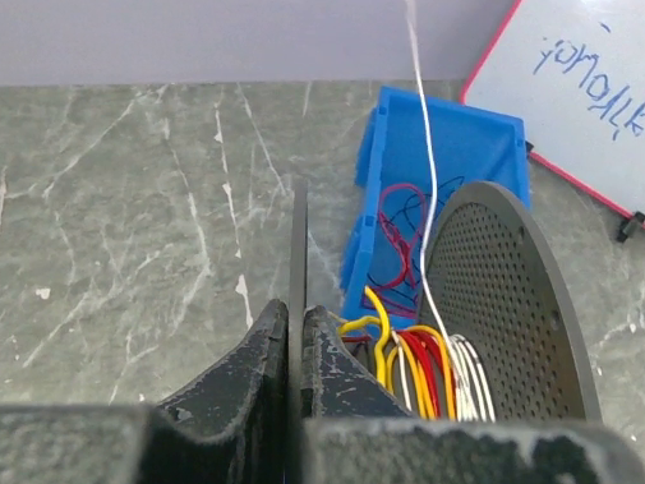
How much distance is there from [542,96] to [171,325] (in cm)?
49.3

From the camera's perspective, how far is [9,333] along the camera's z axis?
472 millimetres

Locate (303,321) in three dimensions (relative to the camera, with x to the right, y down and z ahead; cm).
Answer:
(-0.4, 1.8, 12.8)

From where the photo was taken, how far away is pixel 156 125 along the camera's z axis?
0.63 m

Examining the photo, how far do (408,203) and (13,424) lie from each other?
0.60m

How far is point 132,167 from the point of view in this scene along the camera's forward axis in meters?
0.59

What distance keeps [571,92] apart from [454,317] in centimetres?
52.5

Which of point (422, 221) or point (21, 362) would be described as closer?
point (21, 362)

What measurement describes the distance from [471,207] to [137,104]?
20.94 inches

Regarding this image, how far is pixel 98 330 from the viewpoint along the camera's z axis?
0.49 m

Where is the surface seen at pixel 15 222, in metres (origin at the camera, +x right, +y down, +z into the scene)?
(-0.296, -0.018, 0.530)

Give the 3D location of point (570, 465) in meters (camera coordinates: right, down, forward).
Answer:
(0.015, 0.013, 0.032)

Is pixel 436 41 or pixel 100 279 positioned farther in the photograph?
pixel 436 41

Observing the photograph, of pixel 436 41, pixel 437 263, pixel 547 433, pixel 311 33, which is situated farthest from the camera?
pixel 436 41

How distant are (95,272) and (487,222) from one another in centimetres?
42.2

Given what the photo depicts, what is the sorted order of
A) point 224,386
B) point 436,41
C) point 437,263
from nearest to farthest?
point 224,386 → point 437,263 → point 436,41

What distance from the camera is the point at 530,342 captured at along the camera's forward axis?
6.26 inches

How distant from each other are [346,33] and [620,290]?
436mm

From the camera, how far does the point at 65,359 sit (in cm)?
46.8

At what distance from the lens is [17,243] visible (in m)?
0.52

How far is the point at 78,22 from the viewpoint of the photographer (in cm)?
58.6

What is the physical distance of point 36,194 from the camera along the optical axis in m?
0.55

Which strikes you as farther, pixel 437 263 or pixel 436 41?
pixel 436 41
